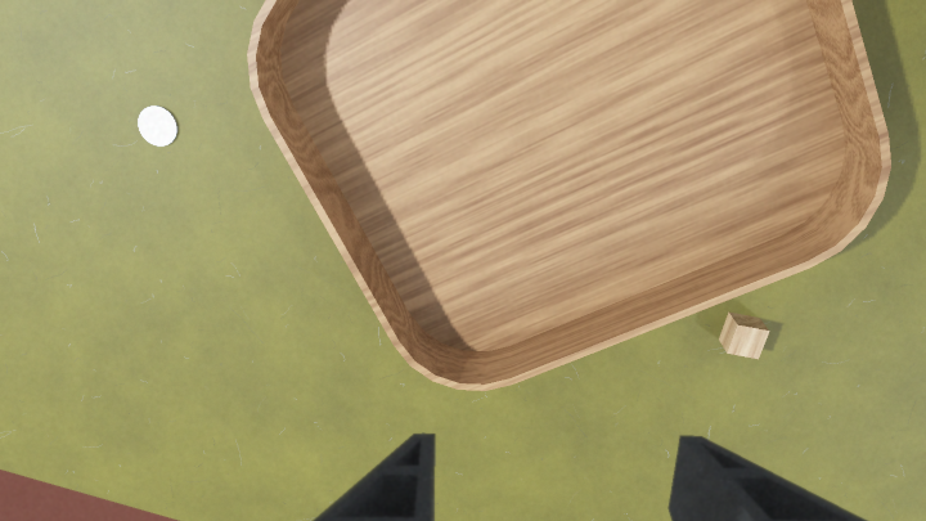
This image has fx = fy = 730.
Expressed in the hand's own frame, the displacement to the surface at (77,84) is 23.5 centimetres to the left, 1.5 centimetres up and 36.3 centimetres forward.
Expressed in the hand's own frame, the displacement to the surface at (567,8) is 5.0 centimetres to the right, 5.8 centimetres up and 33.6 centimetres forward.
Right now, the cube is 37.4 centimetres from the gripper tips.
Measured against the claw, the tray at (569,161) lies right.
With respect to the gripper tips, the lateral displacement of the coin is 18.9 centimetres to the left.
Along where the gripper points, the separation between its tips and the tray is 33.6 centimetres.
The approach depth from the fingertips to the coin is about 35.7 centimetres.
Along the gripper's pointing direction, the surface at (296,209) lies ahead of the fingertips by 35.3 centimetres.
